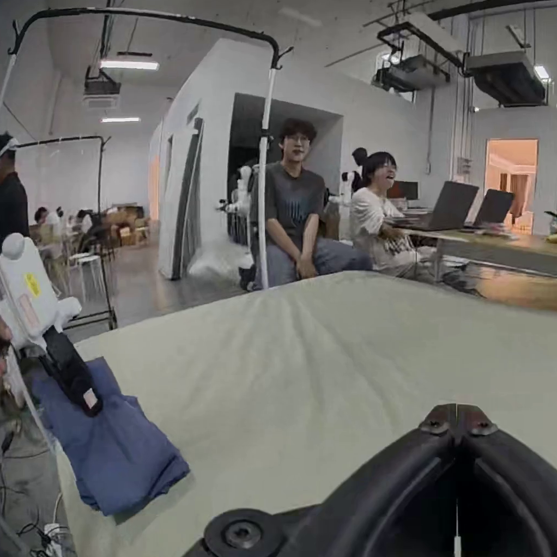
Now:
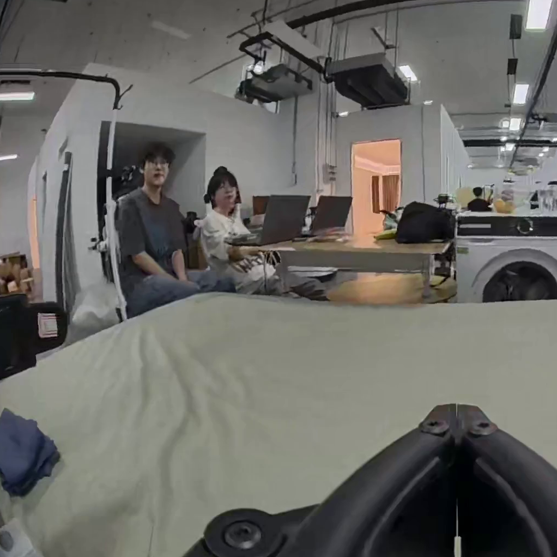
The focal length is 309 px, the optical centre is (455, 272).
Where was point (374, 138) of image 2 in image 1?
[509, 136]
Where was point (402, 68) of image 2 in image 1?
[537, 68]
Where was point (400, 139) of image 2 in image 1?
[538, 140]
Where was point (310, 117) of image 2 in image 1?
[447, 110]
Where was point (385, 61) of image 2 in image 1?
[525, 59]
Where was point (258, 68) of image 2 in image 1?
[395, 57]
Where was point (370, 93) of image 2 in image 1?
[509, 90]
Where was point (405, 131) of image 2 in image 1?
[542, 132]
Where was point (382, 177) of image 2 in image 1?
[511, 176]
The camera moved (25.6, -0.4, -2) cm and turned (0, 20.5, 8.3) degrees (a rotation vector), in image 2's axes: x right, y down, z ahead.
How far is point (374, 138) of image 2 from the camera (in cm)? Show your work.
Same point in image 1: (509, 136)
Lens distortion: too large to triangulate
Estimated depth: about 585.7 cm
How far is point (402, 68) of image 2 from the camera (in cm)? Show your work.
Same point in image 1: (537, 68)
Lens distortion: too large to triangulate
Estimated depth: about 609.2 cm
